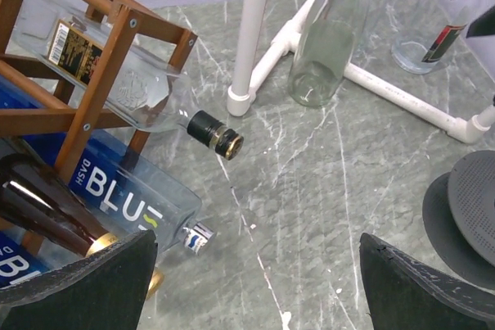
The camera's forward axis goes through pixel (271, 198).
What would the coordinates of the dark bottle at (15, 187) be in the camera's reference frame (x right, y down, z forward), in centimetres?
(-21.1, -0.9, 28.9)
